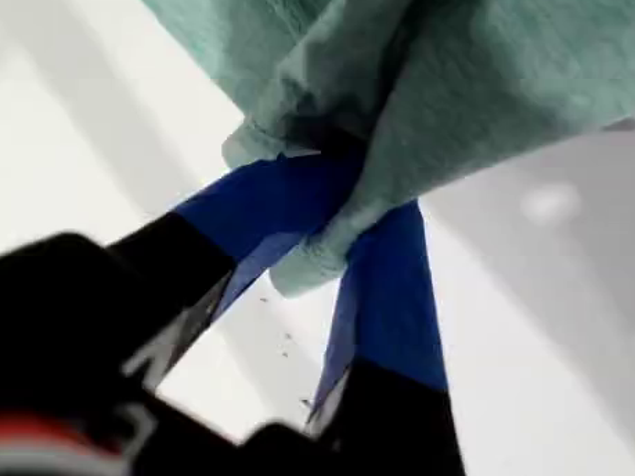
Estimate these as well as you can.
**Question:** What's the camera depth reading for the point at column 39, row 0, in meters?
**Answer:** 0.188

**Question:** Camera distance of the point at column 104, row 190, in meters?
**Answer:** 0.231

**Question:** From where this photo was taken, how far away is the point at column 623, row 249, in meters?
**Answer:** 0.139

